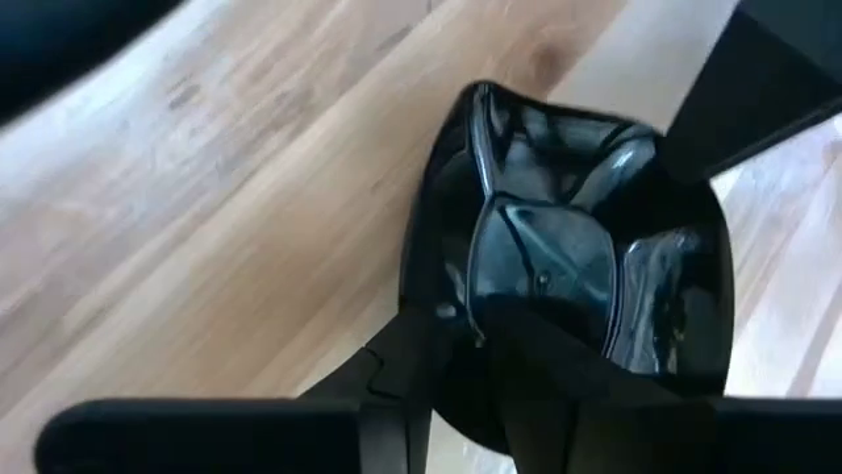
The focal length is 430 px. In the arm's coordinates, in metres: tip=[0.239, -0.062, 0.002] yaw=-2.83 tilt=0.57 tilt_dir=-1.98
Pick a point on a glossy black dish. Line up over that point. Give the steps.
Glossy black dish: pixel (579, 283)
Spot straight below the gripper: (438, 310)
Gap right in the image ≈ 0.023 m
Gap up in the image ≈ 0.008 m
Image right, in the arm's axes = (cos(yaw), sin(yaw)) = (cos(-2.83), sin(-2.83)) = (-0.952, -0.307)
Image up, in the arm's axes = (-sin(yaw), cos(yaw)) = (0.307, -0.952)
Move = gap right × image right + gap up × image up = 0.023 × (-0.952, -0.307) + 0.008 × (0.307, -0.952) = (-0.019, -0.015) m
Goal = tip + move = (0.239, -0.062) + (-0.019, -0.015) = (0.220, -0.077) m
Distance to move = √((-0.019)² + (-0.015)²) = 0.024 m
Already lined up (within 0.02 m)? 0.024 ≥ 0.02, so no
